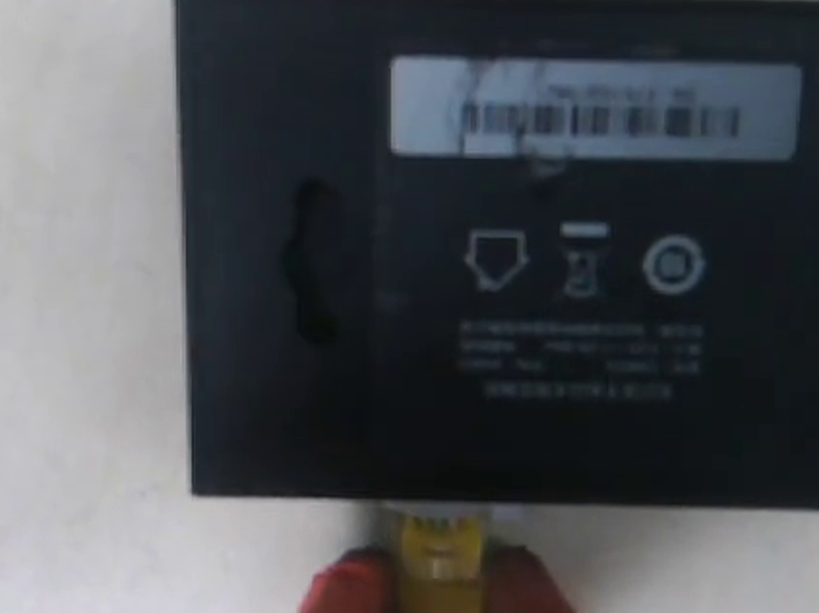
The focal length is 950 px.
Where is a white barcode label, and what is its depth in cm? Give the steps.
Pixel: (560, 109)
Endpoints: (392, 105), (799, 111)
Apparent size = √((799 - 392)² + (111 - 105)²) = 407 px
Physical size ≈ 3.8 cm
Depth = focal length × physical size / apparent size = 950 × 3.8 / 407 = 8.9 cm
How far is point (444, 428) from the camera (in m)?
0.09
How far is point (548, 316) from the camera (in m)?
0.09
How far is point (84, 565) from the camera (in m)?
0.12
